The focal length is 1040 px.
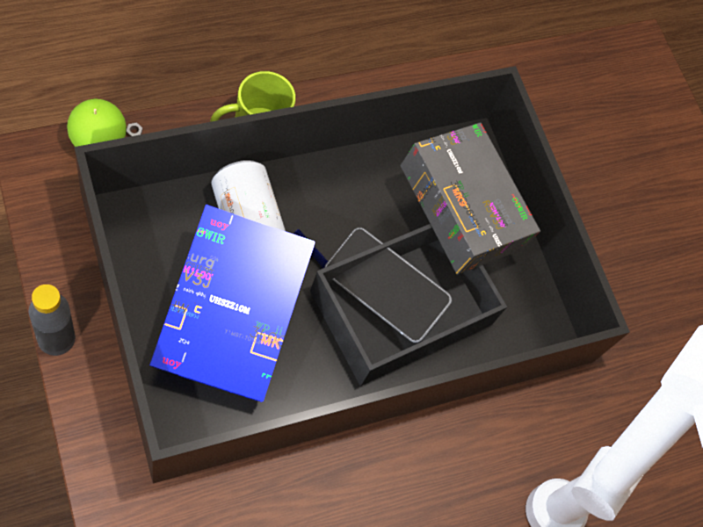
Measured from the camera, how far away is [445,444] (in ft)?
4.33

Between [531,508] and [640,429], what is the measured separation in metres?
0.33

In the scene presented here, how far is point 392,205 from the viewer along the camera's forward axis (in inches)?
56.80

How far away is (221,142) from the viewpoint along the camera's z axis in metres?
1.35

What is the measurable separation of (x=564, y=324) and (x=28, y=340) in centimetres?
109.3

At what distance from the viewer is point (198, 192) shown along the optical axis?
4.591 feet

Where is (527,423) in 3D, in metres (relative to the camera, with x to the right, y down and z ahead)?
(0.229, 0.208, 1.351)

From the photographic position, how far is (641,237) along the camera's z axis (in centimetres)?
149.5

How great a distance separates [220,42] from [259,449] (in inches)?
52.71

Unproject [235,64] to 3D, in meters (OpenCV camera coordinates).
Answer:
(-0.260, -0.448, 2.342)

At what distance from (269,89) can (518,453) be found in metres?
0.59

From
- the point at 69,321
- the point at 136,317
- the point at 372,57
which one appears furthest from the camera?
the point at 372,57

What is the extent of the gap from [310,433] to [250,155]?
39.2 centimetres

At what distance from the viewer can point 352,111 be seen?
138.3 centimetres

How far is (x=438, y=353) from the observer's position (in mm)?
1366

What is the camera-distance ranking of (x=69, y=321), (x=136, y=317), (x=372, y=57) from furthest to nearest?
(x=372, y=57) → (x=136, y=317) → (x=69, y=321)

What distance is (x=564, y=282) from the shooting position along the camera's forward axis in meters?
1.41

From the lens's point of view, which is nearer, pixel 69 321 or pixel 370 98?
pixel 69 321

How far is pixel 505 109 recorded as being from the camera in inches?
57.66

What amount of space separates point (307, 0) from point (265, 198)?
1234 mm

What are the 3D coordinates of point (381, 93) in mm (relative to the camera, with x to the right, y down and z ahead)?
(40, -224, 1373)

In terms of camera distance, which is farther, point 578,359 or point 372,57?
point 372,57
